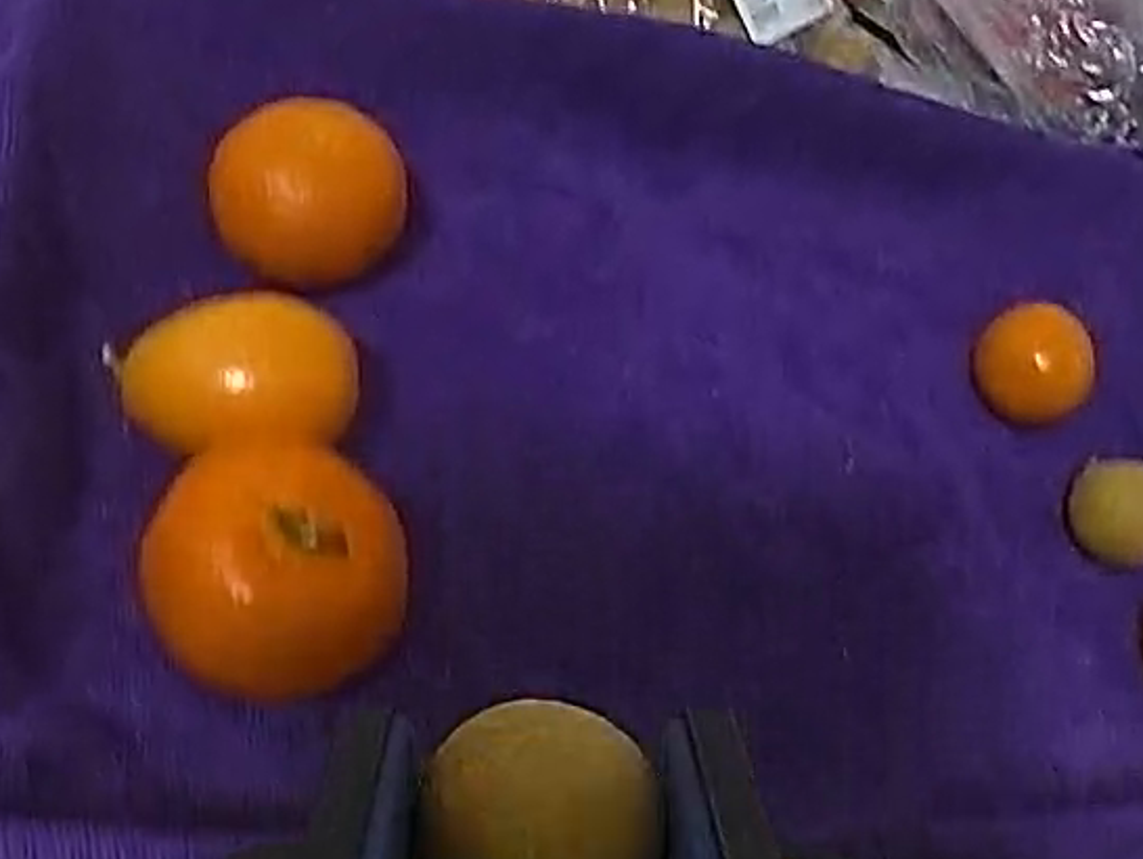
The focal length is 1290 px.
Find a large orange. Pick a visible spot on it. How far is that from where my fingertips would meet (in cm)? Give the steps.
Where the fingertips would meet: at (530, 751), depth ≈ 13.1 cm
Large orange: at (269, 556), depth ≈ 18.8 cm
Forward = object depth - fingertip depth = 18.8 - 13.1 = 5.7 cm
Right of the fingertips ≈ -3.9 cm
Down from the fingertips ≈ -1.4 cm
Total distance = √(forward² + right² + down²) = √(5.7² + (-3.9)² + (-1.4)²) = 7.0 cm
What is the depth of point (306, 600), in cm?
18.9
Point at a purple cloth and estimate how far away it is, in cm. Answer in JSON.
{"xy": [677, 432], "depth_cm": 27.6}
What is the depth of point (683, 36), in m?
0.315
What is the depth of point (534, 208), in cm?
30.5
